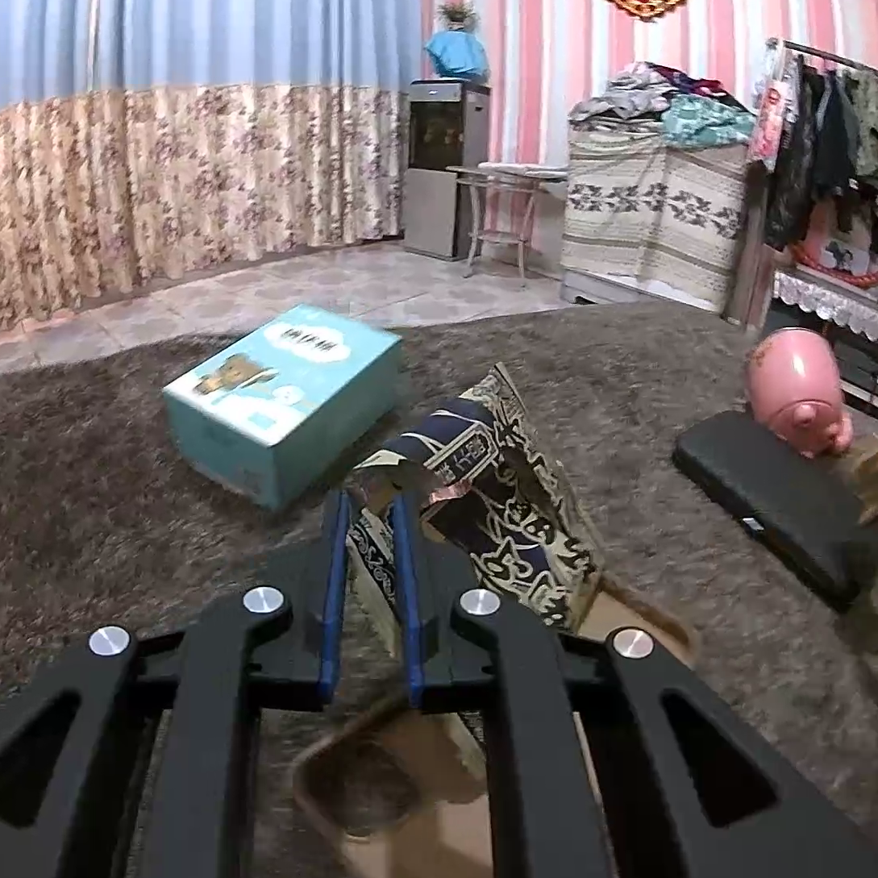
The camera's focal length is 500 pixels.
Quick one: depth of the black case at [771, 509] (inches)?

7.4

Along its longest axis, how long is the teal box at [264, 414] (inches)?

4.6

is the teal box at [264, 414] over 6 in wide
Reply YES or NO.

NO

